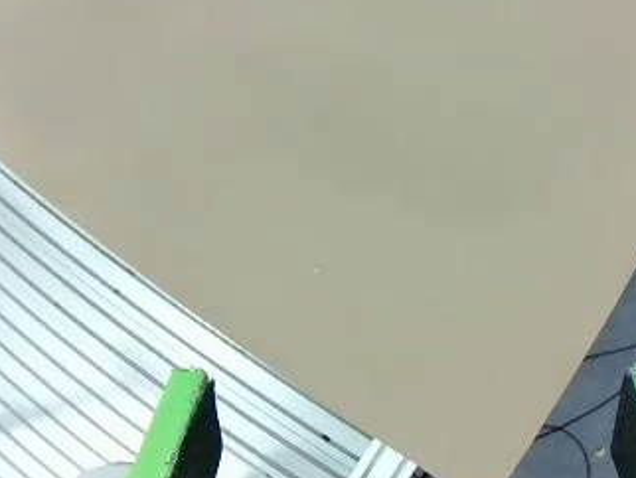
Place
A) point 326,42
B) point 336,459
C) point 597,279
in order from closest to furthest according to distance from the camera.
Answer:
1. point 597,279
2. point 326,42
3. point 336,459

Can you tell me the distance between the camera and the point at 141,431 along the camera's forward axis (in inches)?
32.88

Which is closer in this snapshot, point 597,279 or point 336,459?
point 597,279

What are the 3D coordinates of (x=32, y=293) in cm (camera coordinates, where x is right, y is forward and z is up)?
(-36.7, 87.4, -7.3)

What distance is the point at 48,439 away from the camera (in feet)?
2.769

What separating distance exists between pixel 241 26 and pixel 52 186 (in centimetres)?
27.0

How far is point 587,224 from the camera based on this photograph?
2.286 ft

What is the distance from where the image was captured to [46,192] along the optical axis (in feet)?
2.443

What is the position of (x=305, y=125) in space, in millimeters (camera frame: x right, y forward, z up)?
(-14, 734, 117)

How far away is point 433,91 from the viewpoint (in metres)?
0.730

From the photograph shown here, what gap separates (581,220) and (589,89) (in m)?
0.145

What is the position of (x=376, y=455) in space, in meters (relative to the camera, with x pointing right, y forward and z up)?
(0.064, 0.811, -0.253)

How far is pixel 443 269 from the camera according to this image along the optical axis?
0.701 meters

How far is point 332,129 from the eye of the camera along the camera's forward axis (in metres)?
0.732

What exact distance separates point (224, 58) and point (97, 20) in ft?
0.537

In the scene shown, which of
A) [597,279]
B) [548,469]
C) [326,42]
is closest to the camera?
[597,279]

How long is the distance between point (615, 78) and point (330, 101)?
311 mm

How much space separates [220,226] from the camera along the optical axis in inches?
28.53

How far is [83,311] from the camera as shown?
864 mm

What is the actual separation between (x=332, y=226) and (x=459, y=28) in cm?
25.4

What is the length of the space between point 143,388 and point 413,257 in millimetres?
374

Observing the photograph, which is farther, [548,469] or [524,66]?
[548,469]

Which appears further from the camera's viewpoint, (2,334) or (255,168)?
(2,334)
